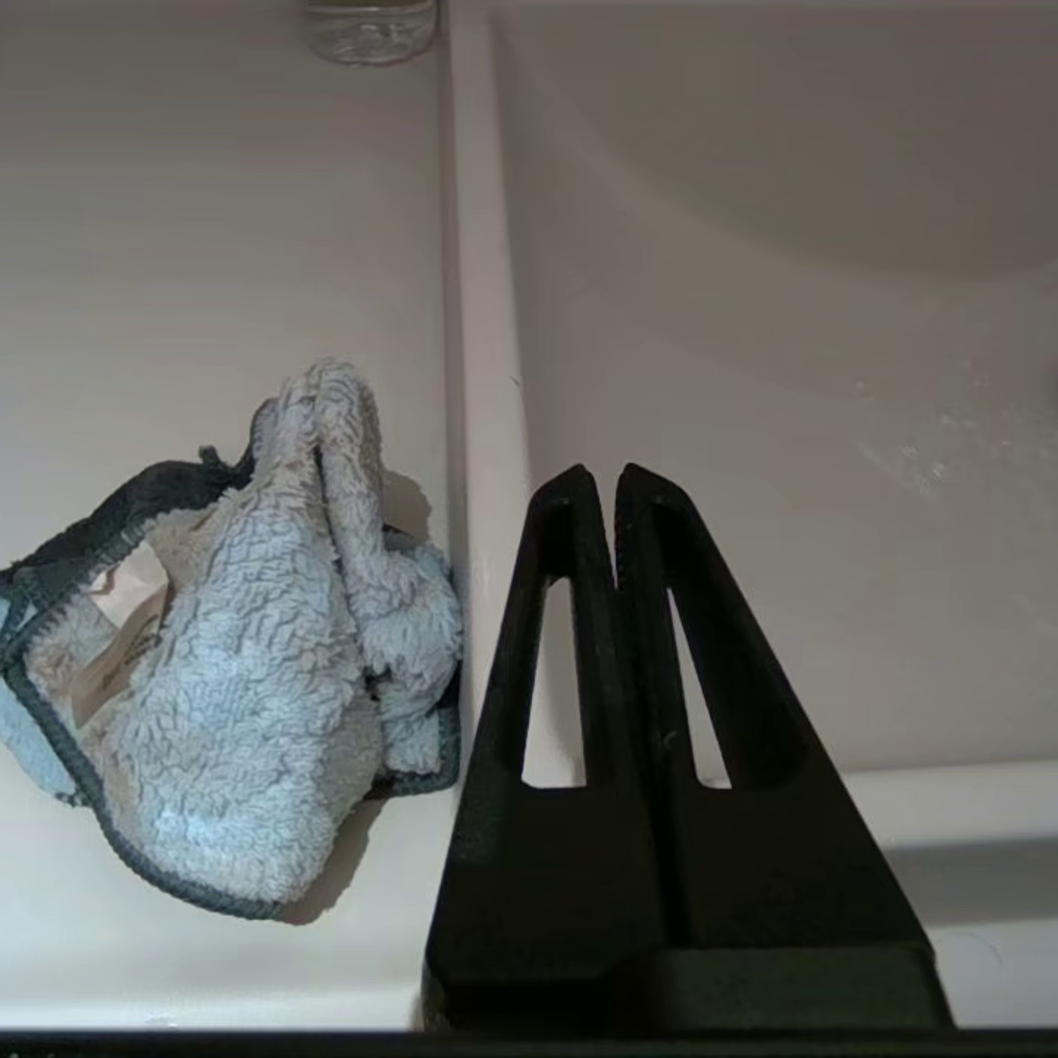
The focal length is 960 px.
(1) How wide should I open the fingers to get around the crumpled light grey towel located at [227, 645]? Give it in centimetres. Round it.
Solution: It measures about 11 cm.
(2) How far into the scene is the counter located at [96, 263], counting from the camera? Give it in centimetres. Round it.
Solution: Around 38 cm.
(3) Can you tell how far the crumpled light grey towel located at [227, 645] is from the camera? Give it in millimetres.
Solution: Somewhere near 191 mm.
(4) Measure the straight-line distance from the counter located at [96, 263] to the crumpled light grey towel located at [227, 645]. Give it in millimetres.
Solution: Looks like 255 mm.
